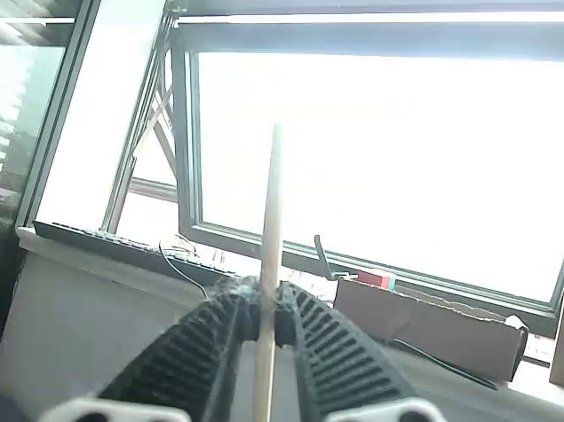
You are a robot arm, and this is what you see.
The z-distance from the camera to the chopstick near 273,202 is 0.121 meters.
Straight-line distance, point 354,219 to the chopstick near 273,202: 0.726 meters.
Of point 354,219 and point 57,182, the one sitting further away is point 354,219.
